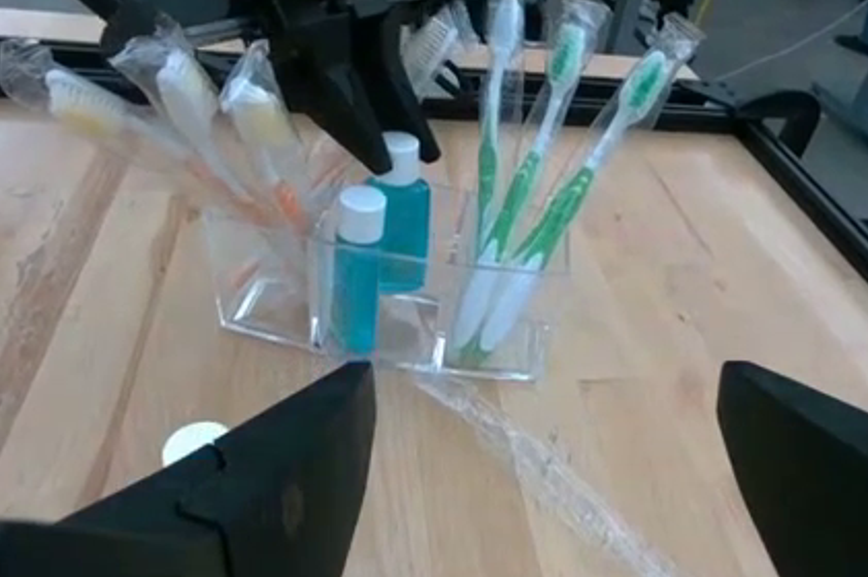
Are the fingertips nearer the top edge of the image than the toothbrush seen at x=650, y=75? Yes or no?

no

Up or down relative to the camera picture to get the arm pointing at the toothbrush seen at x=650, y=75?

up

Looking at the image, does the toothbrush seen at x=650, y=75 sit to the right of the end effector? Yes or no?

yes

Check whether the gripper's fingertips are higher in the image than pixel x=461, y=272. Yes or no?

no

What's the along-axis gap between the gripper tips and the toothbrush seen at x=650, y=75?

about 241 mm

